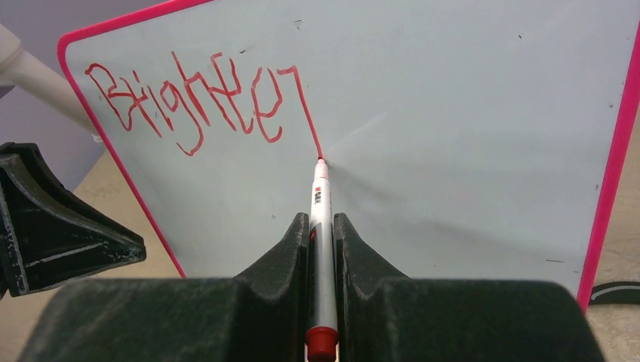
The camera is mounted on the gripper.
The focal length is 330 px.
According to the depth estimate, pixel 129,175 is 28.8 cm from the camera.
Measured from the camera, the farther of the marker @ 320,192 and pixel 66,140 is pixel 66,140.
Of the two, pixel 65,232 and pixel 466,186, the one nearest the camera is pixel 466,186.
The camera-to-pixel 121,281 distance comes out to 3.4 cm.
